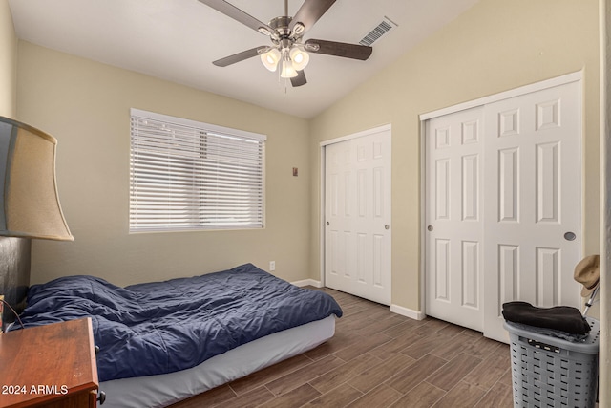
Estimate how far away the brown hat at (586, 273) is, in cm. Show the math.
Opposite edges: (586, 256), (586, 297)
True size ≈ 22.6 cm
Apparent size = 297 − 256 = 41 px
Focal length ≈ 280 px
Distance from the camera = focal length × true size ÷ apparent size = 280 × 22.6 ÷ 41 = 154.3 cm
